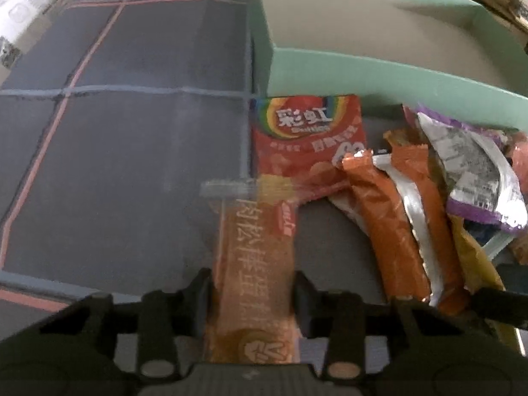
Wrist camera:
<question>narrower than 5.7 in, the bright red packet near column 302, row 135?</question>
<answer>Yes</answer>
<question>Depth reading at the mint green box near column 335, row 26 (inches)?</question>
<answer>Close to 11.9 in.</answer>
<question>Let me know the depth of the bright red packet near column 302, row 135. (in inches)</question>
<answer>8.0 in or so.</answer>
